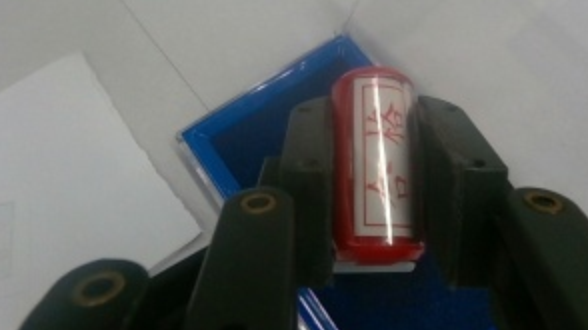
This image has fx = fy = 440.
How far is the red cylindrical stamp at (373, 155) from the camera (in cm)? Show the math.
Real size ~ 4.2 cm
Opposite edges: (369, 69), (380, 265)
Apparent size = sqrt((380 - 369)**2 + (265 - 69)**2) = 196 px
Distance from the camera = focal length * real size / apparent size = 440 * 4.2 / 196 = 9.4 cm
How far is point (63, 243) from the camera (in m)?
0.166
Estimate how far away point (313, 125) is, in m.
0.093
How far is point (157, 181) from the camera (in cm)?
17.7
